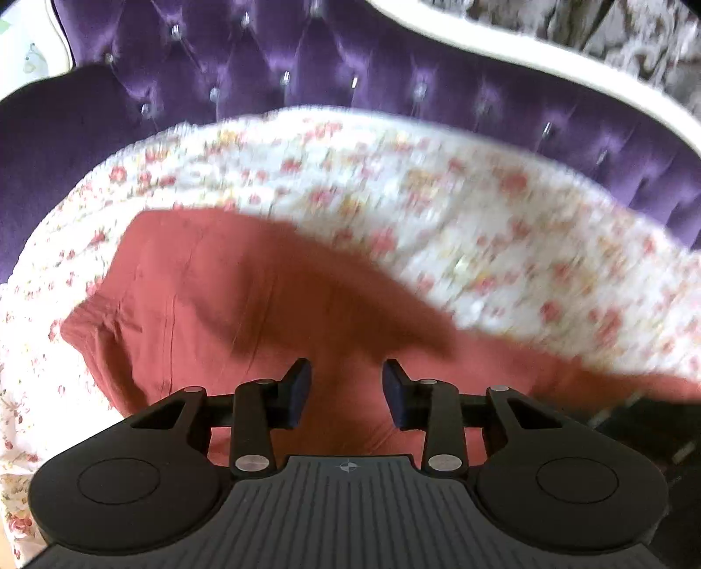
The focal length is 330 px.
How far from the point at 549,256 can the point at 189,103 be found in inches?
20.30

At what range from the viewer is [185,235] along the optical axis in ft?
0.786

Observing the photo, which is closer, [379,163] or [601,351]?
[601,351]

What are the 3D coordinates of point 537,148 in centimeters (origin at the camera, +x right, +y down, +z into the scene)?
(27.6, -21.0, 38.1)

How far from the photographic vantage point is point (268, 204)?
0.953 ft

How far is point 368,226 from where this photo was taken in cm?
28.2

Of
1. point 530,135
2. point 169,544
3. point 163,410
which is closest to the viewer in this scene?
point 169,544

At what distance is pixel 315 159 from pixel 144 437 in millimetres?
334

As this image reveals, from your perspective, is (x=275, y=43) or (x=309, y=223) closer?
(x=309, y=223)

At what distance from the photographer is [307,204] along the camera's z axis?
11.58 inches

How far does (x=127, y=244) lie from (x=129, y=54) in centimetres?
32.2

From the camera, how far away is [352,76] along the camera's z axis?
1.280ft

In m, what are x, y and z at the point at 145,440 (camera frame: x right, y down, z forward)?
(-0.050, 0.036, 0.063)

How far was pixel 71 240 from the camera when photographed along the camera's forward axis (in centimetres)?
24.9

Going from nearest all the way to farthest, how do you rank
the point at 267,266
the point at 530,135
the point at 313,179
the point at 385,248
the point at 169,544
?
the point at 169,544 < the point at 267,266 < the point at 385,248 < the point at 313,179 < the point at 530,135

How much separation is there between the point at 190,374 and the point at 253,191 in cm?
19.2

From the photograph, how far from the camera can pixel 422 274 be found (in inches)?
10.00

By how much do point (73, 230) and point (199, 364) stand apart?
9.72 inches

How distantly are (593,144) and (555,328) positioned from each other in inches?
12.75

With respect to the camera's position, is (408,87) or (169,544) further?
(408,87)

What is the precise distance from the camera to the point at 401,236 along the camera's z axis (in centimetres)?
27.8

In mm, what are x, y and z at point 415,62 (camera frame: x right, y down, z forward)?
(94, -319, 362)

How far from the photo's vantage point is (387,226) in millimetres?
284
